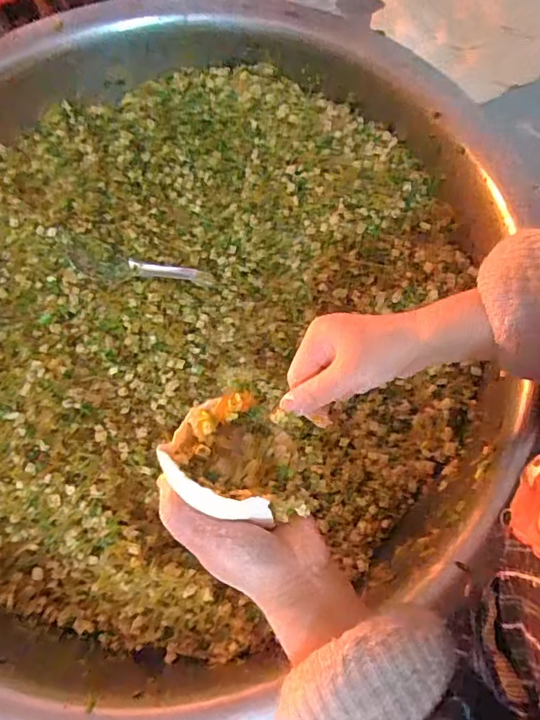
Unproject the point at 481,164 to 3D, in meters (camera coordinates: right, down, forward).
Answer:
(0.211, -0.195, 0.502)

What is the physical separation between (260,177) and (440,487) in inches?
16.17

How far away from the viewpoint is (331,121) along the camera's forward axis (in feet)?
1.973

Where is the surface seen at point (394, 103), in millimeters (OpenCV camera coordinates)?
(137, -283, 554)

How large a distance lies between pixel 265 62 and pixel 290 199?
0.571 ft

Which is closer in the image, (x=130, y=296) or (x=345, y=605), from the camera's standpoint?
(x=345, y=605)

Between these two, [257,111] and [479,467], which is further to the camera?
[257,111]

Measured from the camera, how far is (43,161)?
0.641m

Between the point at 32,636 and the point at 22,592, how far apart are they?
0.047 metres

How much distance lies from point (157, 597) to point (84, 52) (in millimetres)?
622

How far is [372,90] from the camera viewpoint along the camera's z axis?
56.4 cm

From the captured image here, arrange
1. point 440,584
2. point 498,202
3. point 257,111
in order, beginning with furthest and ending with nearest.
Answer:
point 257,111 → point 498,202 → point 440,584

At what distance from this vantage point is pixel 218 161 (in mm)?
672

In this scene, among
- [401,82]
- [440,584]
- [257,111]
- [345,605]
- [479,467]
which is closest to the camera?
[345,605]

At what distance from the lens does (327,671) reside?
263mm

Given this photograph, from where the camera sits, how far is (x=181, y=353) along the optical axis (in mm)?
575

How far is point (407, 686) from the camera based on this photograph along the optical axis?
258 mm

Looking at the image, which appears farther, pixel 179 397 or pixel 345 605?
pixel 179 397

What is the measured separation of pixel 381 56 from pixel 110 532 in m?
0.556

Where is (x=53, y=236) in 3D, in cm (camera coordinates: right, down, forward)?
(-24.5, -14.0, 56.9)

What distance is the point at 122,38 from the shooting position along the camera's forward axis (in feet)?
1.994

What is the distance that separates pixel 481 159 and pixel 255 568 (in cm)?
44.0

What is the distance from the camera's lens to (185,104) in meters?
0.647
